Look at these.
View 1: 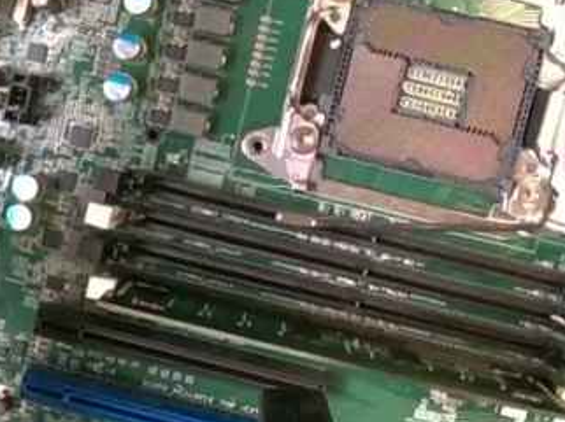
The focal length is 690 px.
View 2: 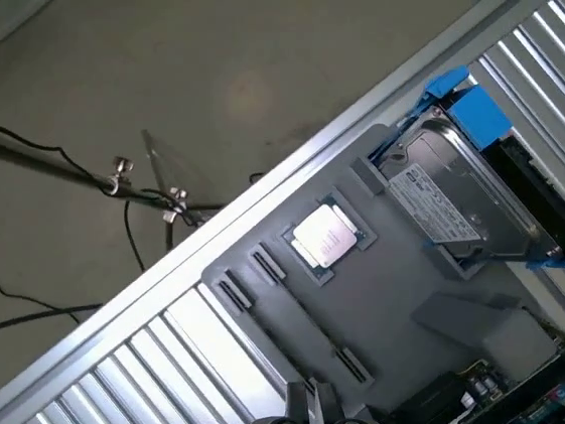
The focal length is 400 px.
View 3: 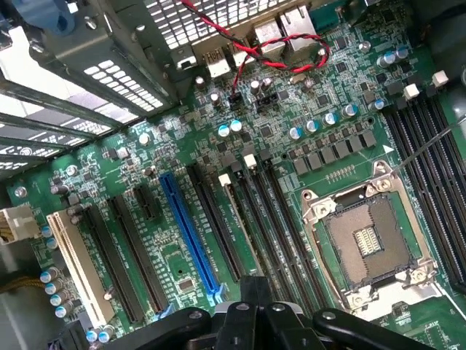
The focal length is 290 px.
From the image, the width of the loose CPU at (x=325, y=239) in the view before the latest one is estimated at 49mm.
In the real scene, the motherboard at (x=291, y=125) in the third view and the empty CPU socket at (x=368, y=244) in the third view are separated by 103mm, point to point.
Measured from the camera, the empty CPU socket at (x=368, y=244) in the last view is 208mm away.
